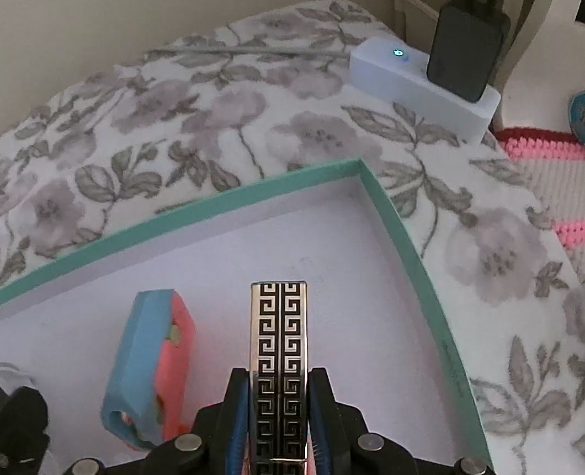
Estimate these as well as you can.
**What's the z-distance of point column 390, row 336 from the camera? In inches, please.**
6.2 in

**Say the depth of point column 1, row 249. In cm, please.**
21.1 cm

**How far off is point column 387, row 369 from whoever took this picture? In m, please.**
0.150 m

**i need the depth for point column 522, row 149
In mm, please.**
227 mm

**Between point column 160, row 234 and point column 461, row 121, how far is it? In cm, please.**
21.3 cm

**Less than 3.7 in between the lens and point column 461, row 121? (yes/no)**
no

